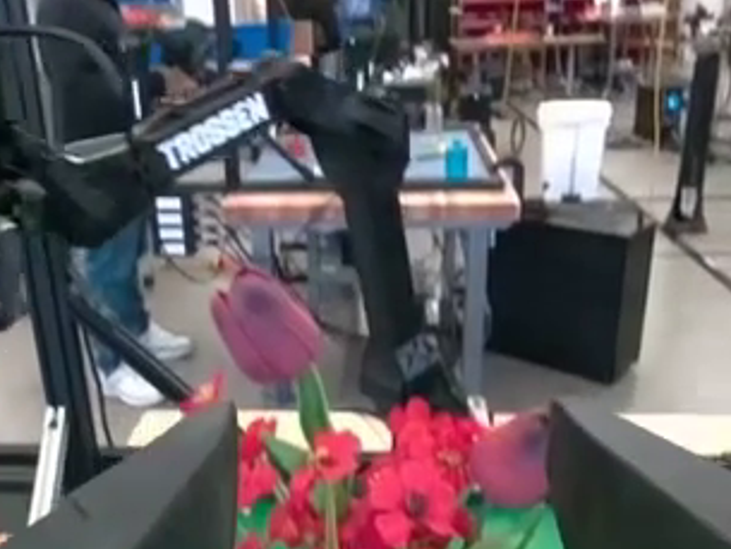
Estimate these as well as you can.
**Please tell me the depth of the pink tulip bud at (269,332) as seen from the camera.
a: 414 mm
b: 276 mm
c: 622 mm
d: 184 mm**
b

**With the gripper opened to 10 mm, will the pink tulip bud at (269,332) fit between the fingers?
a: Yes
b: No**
b

